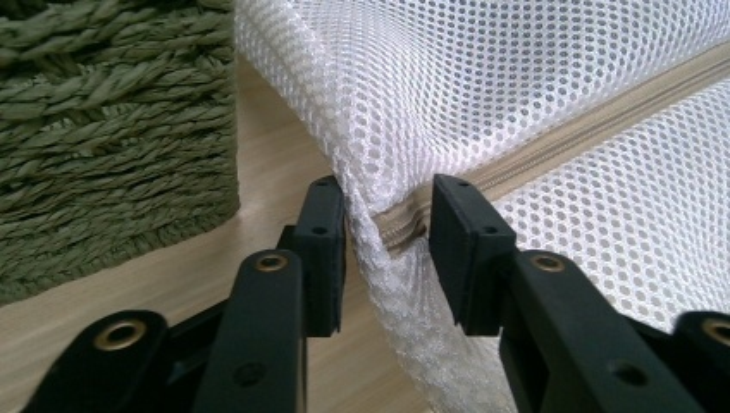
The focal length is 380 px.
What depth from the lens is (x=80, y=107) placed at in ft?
0.245

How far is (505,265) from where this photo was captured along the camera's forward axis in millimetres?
81

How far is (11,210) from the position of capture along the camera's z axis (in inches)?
3.67

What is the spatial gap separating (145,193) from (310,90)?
0.194 feet

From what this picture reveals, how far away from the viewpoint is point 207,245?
146 mm

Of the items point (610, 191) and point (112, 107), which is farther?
point (610, 191)

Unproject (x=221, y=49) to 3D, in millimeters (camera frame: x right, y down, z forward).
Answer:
(-31, -34, 79)

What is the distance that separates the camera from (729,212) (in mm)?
182

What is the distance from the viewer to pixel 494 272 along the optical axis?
3.23 inches

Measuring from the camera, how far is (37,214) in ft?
0.329

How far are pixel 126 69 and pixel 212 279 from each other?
88 mm

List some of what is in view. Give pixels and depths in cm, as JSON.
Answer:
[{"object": "zipper", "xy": [584, 129], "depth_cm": 16.9}]

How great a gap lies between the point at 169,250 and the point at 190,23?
9.7 centimetres

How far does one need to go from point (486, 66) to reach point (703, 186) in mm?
120

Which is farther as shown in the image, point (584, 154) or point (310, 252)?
point (584, 154)

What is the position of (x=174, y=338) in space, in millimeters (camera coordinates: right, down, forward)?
(-31, 21, 61)

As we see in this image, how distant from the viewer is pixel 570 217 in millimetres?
156

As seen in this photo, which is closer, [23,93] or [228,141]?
[23,93]
